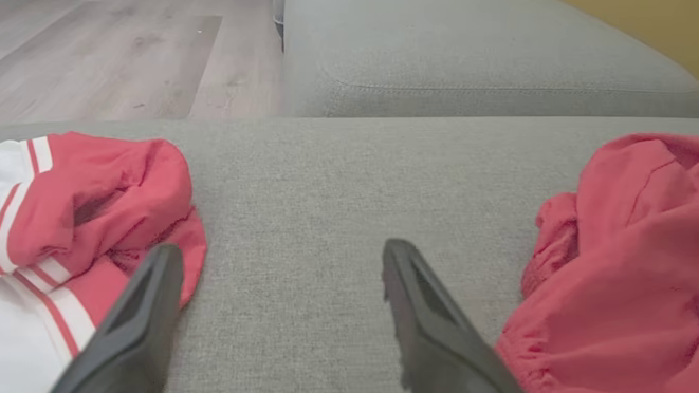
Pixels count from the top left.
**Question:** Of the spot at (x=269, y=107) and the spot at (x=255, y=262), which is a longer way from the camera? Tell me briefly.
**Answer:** The more distant is the spot at (x=269, y=107).

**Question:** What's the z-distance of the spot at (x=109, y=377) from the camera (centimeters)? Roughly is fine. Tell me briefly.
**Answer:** The camera is 7cm from the spot at (x=109, y=377).

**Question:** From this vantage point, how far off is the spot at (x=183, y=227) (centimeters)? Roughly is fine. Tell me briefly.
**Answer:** I'd estimate 28cm.

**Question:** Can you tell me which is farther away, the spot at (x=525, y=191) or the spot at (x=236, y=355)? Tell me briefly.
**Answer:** The spot at (x=525, y=191) is the more distant one.

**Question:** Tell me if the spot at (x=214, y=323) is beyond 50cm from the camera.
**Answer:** No

